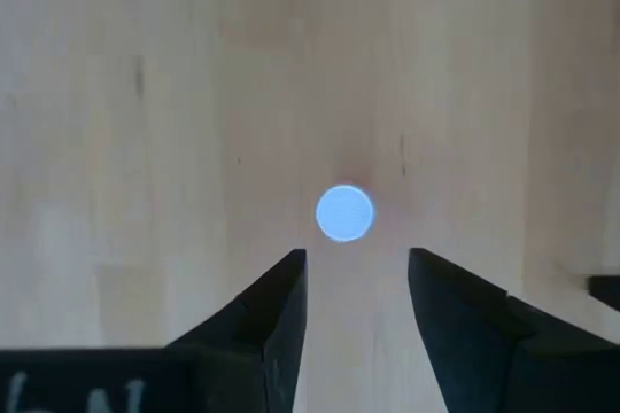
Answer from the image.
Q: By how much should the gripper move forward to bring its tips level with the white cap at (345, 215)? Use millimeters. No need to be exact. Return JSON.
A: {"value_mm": 67}
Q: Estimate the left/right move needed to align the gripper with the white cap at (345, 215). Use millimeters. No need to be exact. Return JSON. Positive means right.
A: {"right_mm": -1}
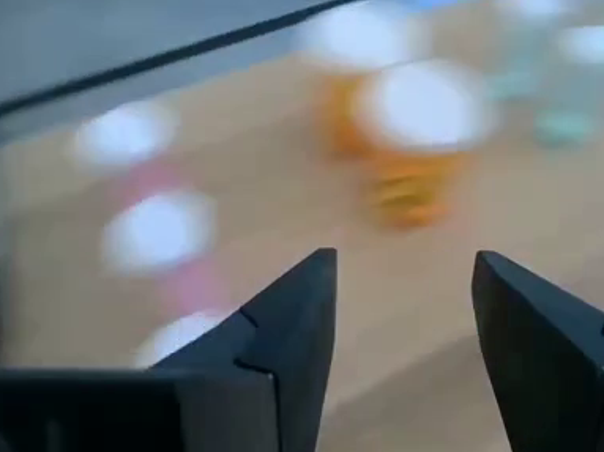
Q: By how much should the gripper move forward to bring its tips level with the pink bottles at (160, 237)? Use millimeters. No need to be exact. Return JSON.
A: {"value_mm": 57}
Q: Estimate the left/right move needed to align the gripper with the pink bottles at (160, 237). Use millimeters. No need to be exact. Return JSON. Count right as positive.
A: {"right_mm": -77}
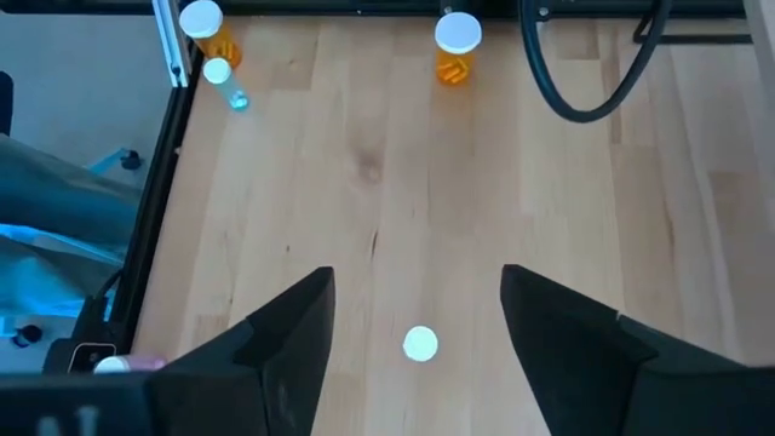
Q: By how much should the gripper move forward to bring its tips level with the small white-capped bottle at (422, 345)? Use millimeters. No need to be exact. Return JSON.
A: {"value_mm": 154}
